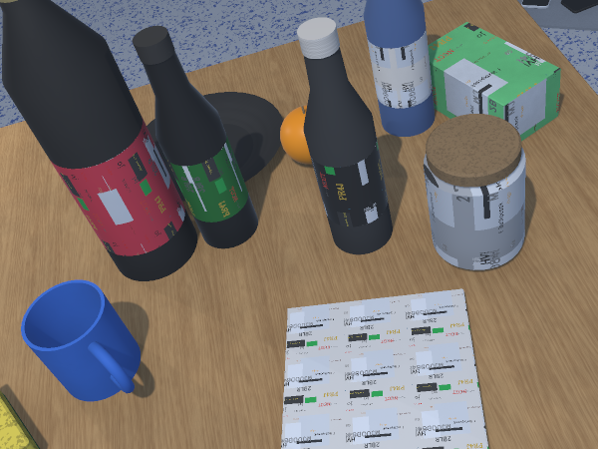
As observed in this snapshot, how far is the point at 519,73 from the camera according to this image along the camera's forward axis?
728 mm

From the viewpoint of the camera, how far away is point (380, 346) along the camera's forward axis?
0.607m

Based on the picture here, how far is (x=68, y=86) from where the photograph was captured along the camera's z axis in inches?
22.29

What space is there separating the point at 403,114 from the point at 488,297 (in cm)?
23.8

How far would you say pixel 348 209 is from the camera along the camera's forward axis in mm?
649

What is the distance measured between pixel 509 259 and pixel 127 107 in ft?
1.177

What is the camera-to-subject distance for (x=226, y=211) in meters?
0.703

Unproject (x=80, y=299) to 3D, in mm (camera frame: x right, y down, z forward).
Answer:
(-194, 67, 653)

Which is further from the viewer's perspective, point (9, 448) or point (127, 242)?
point (127, 242)

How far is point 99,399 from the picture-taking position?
25.39 inches

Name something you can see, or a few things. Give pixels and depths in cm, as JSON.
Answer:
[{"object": "mug", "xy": [86, 353], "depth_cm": 60.2}, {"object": "box", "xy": [492, 80], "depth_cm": 72.9}, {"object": "bottle", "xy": [343, 146], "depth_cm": 59.6}]

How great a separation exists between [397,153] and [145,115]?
0.341m

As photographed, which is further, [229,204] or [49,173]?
[49,173]

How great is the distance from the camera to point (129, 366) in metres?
0.647

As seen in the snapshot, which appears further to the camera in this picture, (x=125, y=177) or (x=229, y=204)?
(x=229, y=204)

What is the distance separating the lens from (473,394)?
0.559m

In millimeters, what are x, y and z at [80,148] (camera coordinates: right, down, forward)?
(-180, -63, 605)

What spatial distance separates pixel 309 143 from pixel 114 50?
1.908m
